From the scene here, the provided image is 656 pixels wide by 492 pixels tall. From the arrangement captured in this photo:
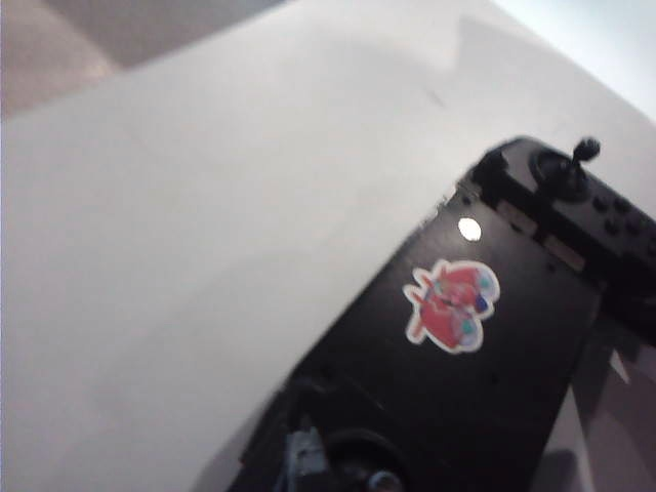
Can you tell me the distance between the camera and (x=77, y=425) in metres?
0.141

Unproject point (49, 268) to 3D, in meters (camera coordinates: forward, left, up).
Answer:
(0.163, 0.100, -0.007)

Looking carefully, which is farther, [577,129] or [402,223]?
[577,129]

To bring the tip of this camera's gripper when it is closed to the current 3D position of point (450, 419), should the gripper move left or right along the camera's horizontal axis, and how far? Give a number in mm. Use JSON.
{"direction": "right", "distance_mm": 45}

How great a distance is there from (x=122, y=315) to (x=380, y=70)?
0.686ft

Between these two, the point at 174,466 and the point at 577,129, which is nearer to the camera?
the point at 174,466

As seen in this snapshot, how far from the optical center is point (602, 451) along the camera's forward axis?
19.4 cm

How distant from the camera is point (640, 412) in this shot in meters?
0.211

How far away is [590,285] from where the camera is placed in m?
0.201

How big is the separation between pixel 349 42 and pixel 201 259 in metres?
0.183

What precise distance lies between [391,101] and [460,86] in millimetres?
61

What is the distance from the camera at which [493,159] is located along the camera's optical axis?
0.215 m

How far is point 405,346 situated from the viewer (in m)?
0.157

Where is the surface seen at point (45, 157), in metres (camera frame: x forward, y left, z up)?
(0.185, 0.115, 0.036)

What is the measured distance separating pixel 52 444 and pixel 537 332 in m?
0.167

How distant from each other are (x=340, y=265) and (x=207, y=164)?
0.075 metres

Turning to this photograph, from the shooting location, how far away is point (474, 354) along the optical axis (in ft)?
0.538

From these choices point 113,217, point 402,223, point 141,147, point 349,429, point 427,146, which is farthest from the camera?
point 427,146

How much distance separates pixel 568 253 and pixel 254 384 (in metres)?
0.145

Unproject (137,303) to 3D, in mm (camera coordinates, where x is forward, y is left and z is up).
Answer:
(166, 71, -20)

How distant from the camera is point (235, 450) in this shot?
5.94 inches

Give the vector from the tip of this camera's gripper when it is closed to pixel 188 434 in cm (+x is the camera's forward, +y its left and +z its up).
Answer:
(5.4, 3.8, -2.2)

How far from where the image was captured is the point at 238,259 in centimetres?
18.8

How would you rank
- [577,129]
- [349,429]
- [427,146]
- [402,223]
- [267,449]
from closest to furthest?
1. [267,449]
2. [349,429]
3. [402,223]
4. [427,146]
5. [577,129]

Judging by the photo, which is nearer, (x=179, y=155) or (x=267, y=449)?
(x=267, y=449)

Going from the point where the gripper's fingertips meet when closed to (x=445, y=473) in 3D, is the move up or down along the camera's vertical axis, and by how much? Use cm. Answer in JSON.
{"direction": "down", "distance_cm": 2.7}

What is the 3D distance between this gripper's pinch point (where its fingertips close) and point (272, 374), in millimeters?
75
